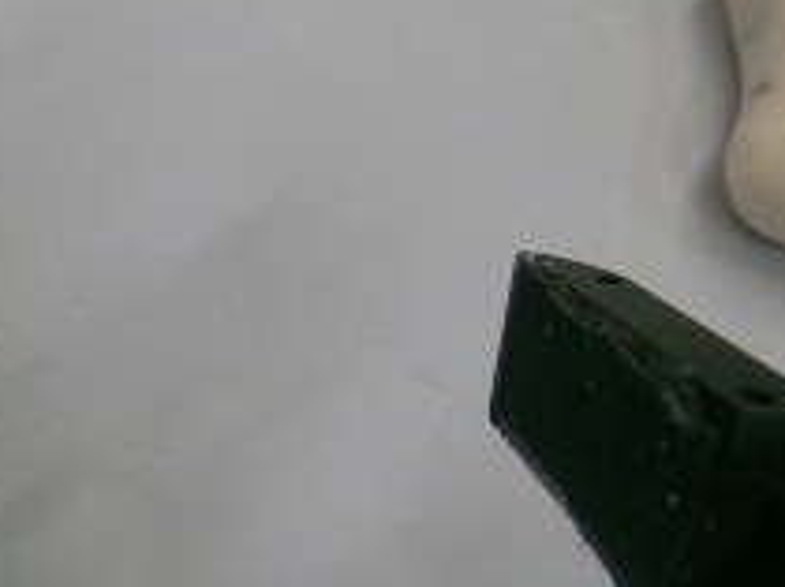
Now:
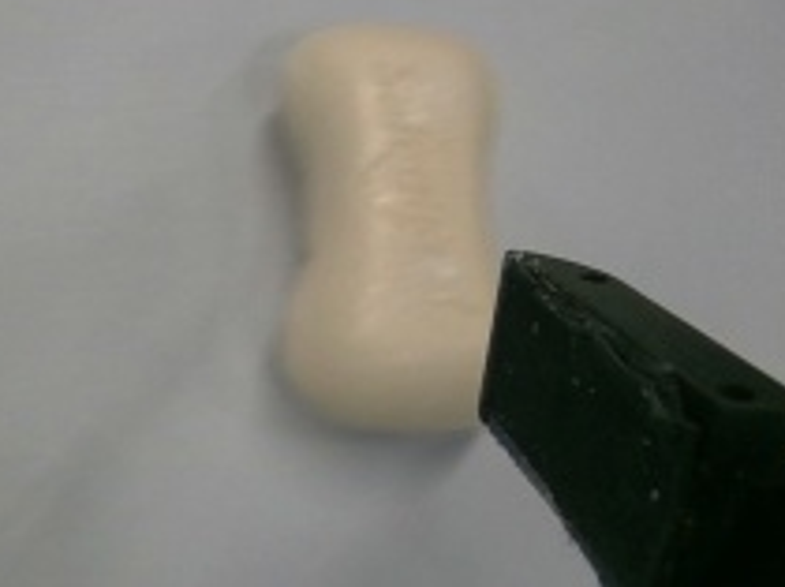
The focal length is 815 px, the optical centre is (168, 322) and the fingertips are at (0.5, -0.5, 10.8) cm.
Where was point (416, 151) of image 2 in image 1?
out of view
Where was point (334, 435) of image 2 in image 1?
[771, 253]
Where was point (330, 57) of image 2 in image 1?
out of view
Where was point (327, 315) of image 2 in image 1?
out of view
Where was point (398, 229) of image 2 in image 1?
out of view
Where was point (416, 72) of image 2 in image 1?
out of view
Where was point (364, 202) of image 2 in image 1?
out of view
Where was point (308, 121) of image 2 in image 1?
out of view
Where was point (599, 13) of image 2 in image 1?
out of view
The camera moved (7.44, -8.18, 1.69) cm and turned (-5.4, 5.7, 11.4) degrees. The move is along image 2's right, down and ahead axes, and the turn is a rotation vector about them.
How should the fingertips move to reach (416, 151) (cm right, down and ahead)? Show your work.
In image 1: out of view, so can't triangulate
Depth by eye ≈ 17.1 cm
Right of the camera = (x - centre x) * depth / focal length = (416 - 168) * 17.1 / 815 = 5.2 cm
Down from the camera = (y - centre y) * depth / focal length = (151 - 322) * 17.1 / 815 = -3.6 cm
From the fingertips = (right, down, depth) - fingertips = (5.2, -3.6, 17.1) - (0.5, -0.5, 10.8) = (4.7, -3.1, 6.3) cm
Is that point where the fingertips would close? no
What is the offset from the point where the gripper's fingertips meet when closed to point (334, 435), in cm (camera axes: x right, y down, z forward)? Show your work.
In image 1: (771, 253)
Lens distortion: small
Without the rotation = (771, 253) rotated by (5.4, -5.7, -11.4) degrees = (633, 77)
Shift in y = 77 - 435 = -358 px
Pixels from centre = 77 - 322 = -245 px
Depth = (focal length * move down - pixels from centre * move ahead) / shift = (815 * (-8.18) - (-245) * 1.69) / (-358) = (-6666.7 - (-414.05)) / (-358) = -6252.65 / (-358) = 17.5 cm
Right of the camera = (x - centre x) * depth / focal length = (334 - 168) * 17.5 / 815 = 3.6 cm
Down from the camera = (y - centre y) * depth / focal length = (435 - 322) * 17.5 / 815 = 2.4 cm
From the fingertips = (right, down, depth) - fingertips = (3.6, 2.4, 17.5) - (0.5, -0.5, 10.8) = (3.1, 2.9, 6.7) cm
Is that point where the fingertips would close? no
